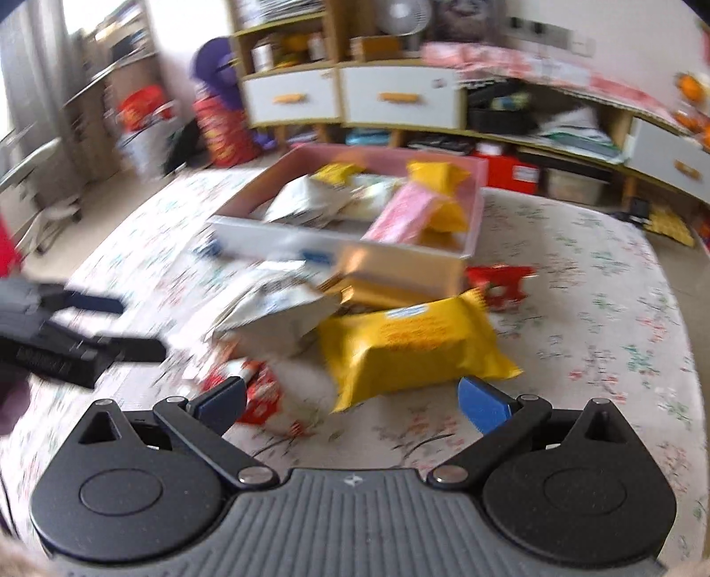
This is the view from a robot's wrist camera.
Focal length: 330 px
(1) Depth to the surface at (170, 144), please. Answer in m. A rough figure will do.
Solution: 1.37 meters.
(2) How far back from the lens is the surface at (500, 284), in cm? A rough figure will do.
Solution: 21 centimeters.
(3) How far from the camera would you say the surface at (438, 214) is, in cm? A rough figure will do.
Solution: 30 centimeters.
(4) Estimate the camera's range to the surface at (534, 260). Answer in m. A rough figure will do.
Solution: 0.28 meters.
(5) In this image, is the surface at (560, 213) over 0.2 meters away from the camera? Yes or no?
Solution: Yes.
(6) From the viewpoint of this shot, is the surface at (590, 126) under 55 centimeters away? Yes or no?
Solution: No.
